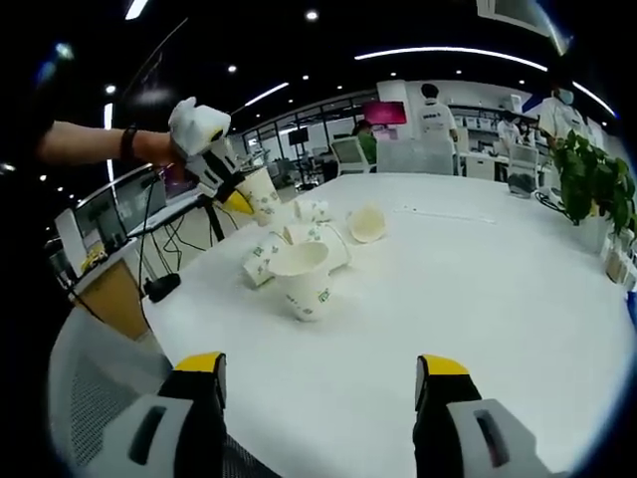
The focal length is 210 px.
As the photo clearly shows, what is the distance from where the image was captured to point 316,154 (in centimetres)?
468.4

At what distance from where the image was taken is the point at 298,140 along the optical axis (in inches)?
151.27

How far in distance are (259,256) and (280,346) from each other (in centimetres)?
15.7

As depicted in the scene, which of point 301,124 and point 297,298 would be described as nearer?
point 297,298

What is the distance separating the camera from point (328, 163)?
4.083 metres

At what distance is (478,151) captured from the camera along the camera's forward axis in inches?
126.40

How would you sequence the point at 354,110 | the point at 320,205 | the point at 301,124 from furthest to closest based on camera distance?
the point at 301,124 → the point at 354,110 → the point at 320,205

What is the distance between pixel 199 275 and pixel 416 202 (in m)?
0.639

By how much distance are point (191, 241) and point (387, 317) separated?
12.404 feet

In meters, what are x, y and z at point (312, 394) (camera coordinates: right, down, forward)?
(-0.007, 0.137, 0.175)

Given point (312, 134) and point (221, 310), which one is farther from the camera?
point (312, 134)

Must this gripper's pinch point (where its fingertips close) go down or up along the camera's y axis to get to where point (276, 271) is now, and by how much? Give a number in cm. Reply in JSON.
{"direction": "up", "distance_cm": 3.7}

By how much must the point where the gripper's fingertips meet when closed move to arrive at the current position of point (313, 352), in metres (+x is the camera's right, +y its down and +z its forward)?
(-0.018, 0.054, 0.095)

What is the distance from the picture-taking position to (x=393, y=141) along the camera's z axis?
101.0cm

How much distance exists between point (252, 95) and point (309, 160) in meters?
2.197

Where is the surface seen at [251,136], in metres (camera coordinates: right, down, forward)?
(-1.884, -3.321, 4.965)

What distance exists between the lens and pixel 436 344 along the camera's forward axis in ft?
0.629

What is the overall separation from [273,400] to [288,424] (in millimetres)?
32

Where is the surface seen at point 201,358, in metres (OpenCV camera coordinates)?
(-0.062, 0.054, 0.089)

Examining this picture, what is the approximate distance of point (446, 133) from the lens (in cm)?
164.7

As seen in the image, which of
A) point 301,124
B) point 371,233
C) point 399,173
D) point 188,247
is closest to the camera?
point 371,233

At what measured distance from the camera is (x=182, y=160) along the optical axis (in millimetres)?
231

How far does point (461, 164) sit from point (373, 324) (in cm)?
272.0

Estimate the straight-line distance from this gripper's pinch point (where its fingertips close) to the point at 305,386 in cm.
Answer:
10.0

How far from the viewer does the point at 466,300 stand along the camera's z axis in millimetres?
231

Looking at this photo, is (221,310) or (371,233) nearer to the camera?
(221,310)

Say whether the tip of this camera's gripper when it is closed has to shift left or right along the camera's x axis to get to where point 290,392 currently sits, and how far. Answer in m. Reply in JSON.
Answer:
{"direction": "left", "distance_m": 0.041}
